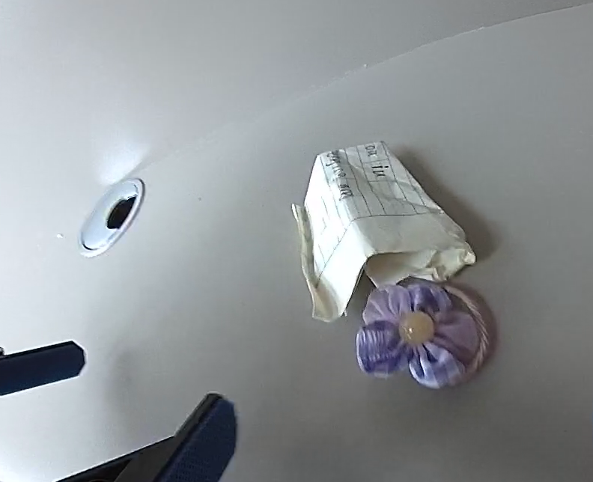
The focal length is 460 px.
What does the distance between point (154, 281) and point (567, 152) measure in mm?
215

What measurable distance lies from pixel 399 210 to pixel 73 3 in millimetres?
250

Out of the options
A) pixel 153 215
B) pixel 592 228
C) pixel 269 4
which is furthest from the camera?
pixel 153 215

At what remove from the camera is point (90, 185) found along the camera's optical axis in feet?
1.169

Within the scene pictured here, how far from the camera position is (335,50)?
281 millimetres

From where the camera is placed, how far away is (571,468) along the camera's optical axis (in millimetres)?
105

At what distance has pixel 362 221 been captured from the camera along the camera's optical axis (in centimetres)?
16.3

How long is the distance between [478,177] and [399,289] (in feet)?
0.222

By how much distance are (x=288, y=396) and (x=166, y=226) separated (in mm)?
144

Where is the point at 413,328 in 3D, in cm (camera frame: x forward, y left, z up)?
(14.4, -3.8, -2.9)

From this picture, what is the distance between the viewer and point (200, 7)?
0.842ft

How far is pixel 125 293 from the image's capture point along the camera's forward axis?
0.252 metres

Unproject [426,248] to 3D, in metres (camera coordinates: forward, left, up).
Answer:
(0.157, -0.045, -0.002)

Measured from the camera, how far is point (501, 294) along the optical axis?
14.9 centimetres

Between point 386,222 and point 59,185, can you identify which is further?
point 59,185

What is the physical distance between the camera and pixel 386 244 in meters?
0.156

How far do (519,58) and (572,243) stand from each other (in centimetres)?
13.1

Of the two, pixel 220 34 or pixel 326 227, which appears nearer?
pixel 326 227

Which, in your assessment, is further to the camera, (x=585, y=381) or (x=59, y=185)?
(x=59, y=185)

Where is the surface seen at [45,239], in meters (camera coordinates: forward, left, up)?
(0.357, 0.221, 0.005)

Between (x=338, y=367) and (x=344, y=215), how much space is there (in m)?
0.056

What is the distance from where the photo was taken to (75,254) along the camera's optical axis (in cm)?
30.9

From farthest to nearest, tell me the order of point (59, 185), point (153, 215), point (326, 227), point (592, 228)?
point (59, 185), point (153, 215), point (326, 227), point (592, 228)
